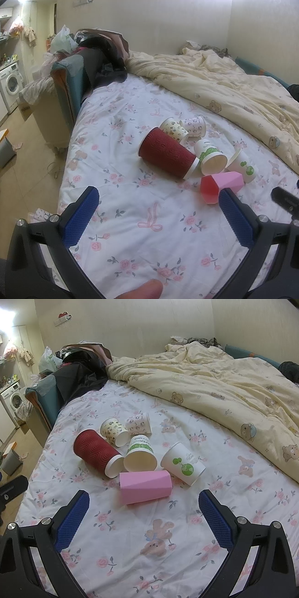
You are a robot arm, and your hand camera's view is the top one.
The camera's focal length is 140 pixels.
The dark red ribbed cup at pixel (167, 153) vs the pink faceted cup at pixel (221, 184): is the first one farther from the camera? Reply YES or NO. YES.
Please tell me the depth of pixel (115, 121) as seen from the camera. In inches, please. 18.1 inches.
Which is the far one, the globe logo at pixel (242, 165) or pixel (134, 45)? Pixel (134, 45).
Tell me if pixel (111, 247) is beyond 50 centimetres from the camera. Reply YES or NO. NO.
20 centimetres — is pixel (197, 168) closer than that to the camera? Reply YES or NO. NO.
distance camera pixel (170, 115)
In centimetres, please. 51.6 centimetres.
